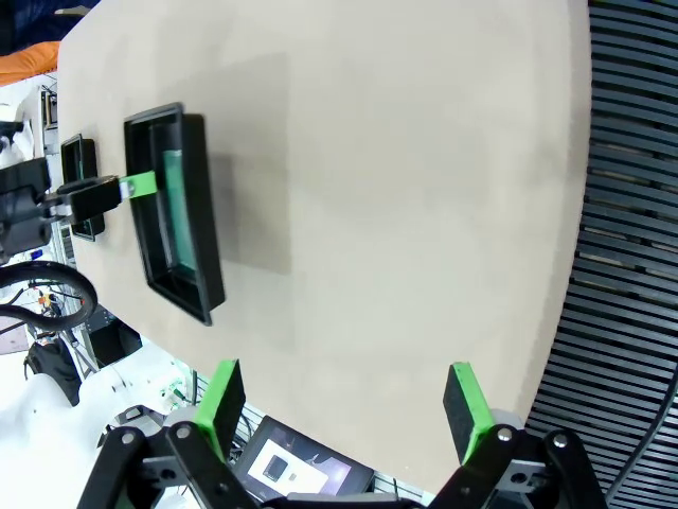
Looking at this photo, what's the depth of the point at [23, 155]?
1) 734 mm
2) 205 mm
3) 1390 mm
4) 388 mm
3)
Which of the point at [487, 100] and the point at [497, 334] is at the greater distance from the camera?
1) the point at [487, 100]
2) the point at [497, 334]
2)
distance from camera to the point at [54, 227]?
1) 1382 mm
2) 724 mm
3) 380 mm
1)
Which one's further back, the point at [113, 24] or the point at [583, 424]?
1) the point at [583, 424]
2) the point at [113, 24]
2)
